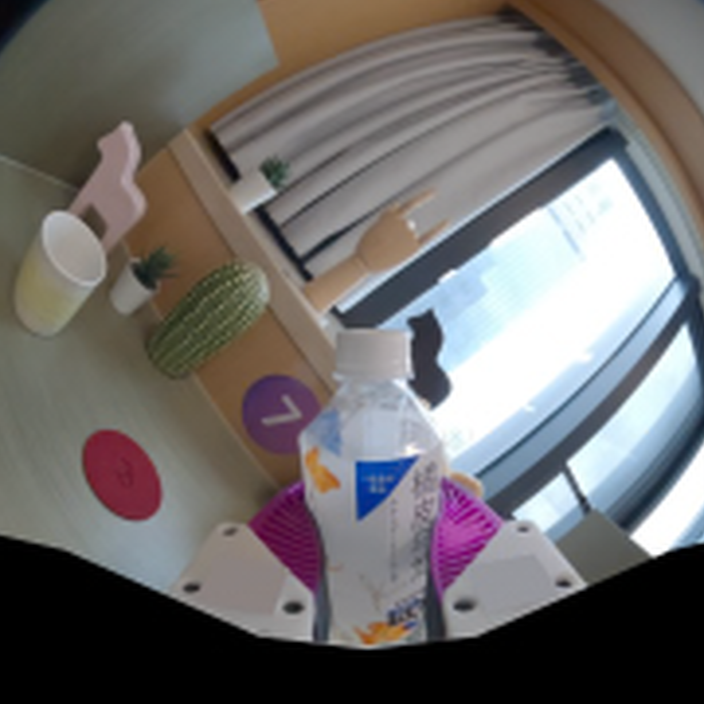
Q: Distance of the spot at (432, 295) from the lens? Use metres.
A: ~1.055 metres
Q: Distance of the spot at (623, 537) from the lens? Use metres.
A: ~0.345 metres
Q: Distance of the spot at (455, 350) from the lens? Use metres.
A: ~1.087 metres
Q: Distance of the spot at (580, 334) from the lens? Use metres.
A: ~1.087 metres
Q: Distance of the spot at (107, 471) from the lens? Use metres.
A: ~0.225 metres
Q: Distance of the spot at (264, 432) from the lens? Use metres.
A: ~0.483 metres
